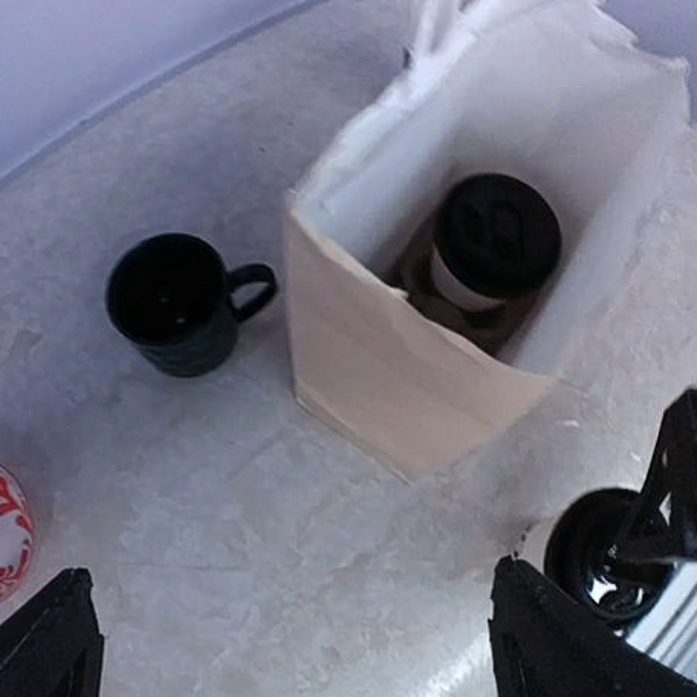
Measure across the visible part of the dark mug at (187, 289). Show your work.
Actual span: about 8.9 cm
Edges: (139, 353), (216, 253)
Span in pixels = sqrt((216 - 139)^2 + (353 - 253)^2) = 126 px
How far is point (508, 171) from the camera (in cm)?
35.2
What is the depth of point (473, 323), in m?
0.393
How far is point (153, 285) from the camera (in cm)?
41.7
